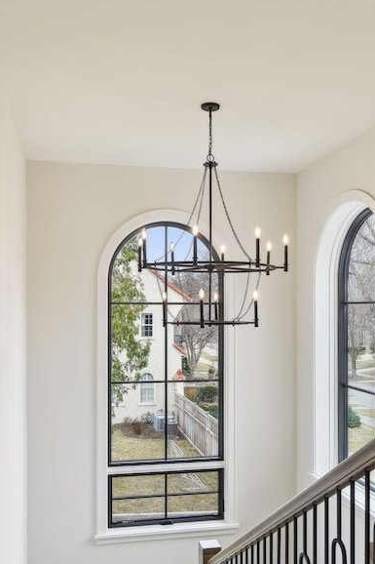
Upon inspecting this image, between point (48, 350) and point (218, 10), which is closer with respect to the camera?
point (218, 10)

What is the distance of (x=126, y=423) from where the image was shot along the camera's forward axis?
4655mm

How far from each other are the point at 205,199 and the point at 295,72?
6.41 ft

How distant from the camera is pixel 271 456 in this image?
480 cm

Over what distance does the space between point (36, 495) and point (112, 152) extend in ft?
8.56

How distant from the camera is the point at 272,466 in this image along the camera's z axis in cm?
480

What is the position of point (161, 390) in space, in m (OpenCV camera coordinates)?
(-0.21, 0.88, 4.69)

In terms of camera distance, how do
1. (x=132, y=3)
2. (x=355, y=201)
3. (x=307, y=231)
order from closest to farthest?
1. (x=132, y=3)
2. (x=355, y=201)
3. (x=307, y=231)

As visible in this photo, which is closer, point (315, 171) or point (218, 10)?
point (218, 10)

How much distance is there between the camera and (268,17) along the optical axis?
2417 mm

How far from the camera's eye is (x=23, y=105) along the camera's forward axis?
3.37 meters

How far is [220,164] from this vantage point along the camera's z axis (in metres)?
4.64

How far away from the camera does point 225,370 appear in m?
4.76

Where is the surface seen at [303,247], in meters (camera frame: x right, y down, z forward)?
(0.93, -0.27, 4.75)

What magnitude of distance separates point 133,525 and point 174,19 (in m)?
3.69

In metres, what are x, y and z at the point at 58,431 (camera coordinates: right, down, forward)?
(-0.98, 1.15, 4.44)

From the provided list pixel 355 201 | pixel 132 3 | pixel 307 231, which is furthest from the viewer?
pixel 307 231

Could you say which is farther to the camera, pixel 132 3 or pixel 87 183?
pixel 87 183

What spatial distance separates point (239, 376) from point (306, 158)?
5.81 ft

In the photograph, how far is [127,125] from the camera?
371cm

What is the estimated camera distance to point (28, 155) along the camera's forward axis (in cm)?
439

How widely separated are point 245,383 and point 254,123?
83.7 inches

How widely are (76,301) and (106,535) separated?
1820mm
